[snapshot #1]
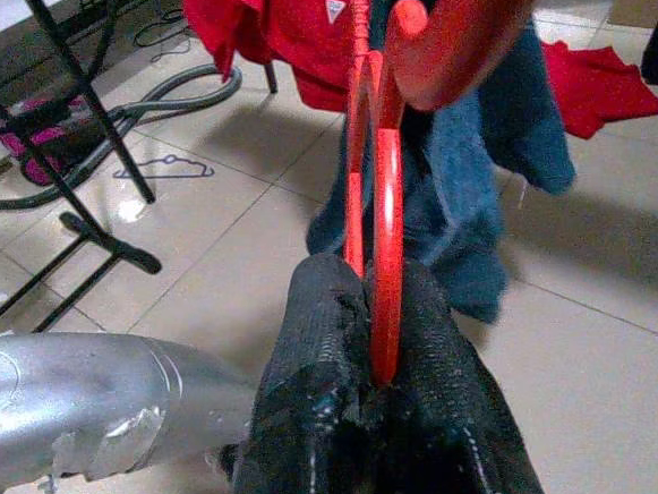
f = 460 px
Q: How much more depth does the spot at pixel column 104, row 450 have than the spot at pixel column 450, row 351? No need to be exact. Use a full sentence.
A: The camera's distance to the spot at pixel column 104, row 450 is greater than its distance to the spot at pixel column 450, row 351 by 258 millimeters.
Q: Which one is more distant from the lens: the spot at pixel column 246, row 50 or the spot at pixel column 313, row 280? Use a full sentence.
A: Comparing the spot at pixel column 246, row 50 with the spot at pixel column 313, row 280, the object at greater depth is the spot at pixel column 246, row 50.
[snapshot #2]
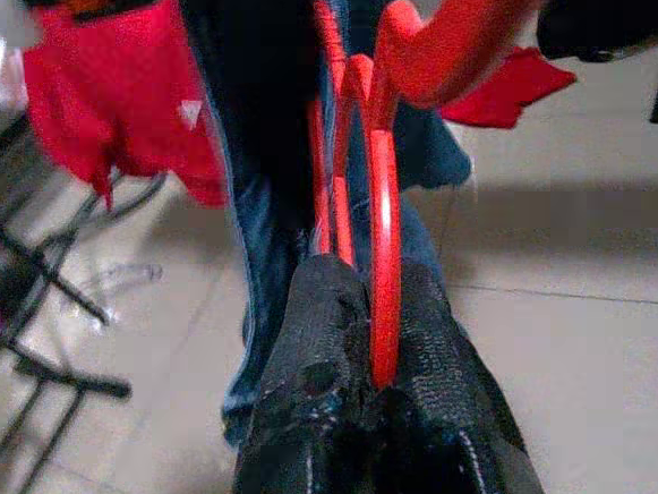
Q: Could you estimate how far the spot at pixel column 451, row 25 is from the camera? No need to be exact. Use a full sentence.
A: The camera depth at the spot at pixel column 451, row 25 is 46 millimeters.
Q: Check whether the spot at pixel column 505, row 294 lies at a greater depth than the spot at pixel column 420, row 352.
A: Yes.
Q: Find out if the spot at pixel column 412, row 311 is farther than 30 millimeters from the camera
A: Yes.
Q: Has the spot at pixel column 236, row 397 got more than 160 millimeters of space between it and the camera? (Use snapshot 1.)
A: Yes.
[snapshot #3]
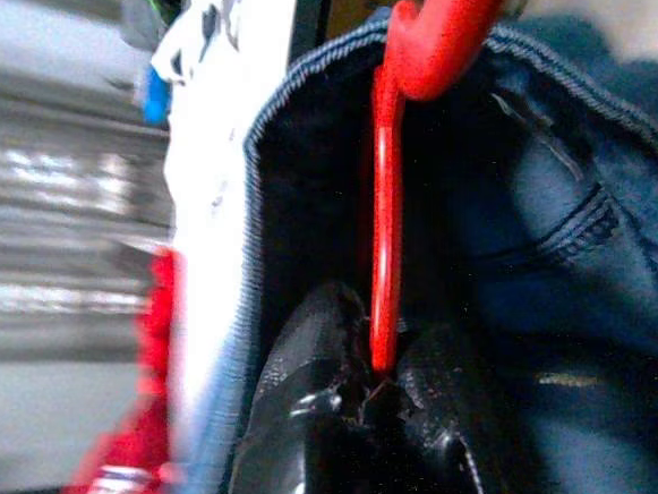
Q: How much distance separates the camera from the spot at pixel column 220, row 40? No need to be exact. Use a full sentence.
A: The spot at pixel column 220, row 40 has a depth from the camera of 515 millimeters.
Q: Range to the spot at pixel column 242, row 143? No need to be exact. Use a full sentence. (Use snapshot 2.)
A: The spot at pixel column 242, row 143 is at a depth of 184 millimeters.
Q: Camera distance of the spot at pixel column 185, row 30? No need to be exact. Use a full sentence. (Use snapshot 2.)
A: Along the camera's viewing axis, the spot at pixel column 185, row 30 is 150 millimeters out.
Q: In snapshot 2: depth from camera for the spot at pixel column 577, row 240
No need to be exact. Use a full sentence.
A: The camera is separated from the spot at pixel column 577, row 240 by 886 millimeters.
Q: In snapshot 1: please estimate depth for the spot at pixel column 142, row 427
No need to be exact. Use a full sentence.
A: The camera's distance to the spot at pixel column 142, row 427 comes out to 335 millimeters.
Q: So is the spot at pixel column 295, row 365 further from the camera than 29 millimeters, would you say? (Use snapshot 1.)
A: Yes.
